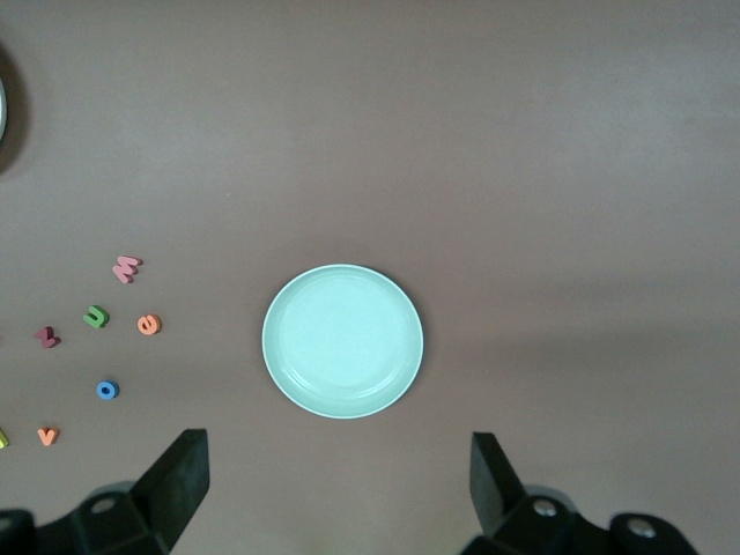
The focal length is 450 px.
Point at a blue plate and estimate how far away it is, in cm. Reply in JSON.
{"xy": [342, 338], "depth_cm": 56.8}
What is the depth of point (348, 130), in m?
0.53
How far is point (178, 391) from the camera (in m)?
0.60
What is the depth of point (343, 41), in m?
0.51
